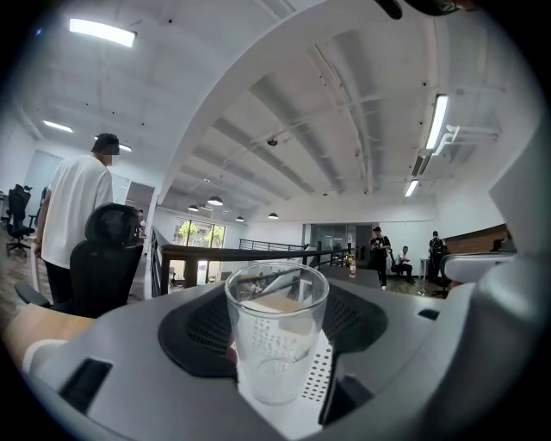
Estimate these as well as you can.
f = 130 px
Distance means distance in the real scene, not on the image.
[INFO] distance the spot at pixel <334, 145> to the spot at pixel <326, 214>: 3.75 m
[INFO] distance the spot at pixel <304, 163> to the spot at pixel <345, 138>: 1.78 m
[INFO] distance the spot at pixel <243, 120> to the spot at pixel <155, 187>: 3.93 m
[INFO] lens-to-spot at pixel <243, 120> distance: 2.76 m
[INFO] farther from viewpoint the spot at pixel <155, 187> vs the spot at pixel <345, 138>: the spot at pixel <155, 187>
[INFO] depth at the spot at pixel <349, 147>: 3.05 m
[INFO] greater camera distance (the spot at pixel <304, 163>, the spot at pixel <326, 214>): the spot at pixel <326, 214>
[INFO] measured depth of the spot at pixel <334, 145>: 3.12 m
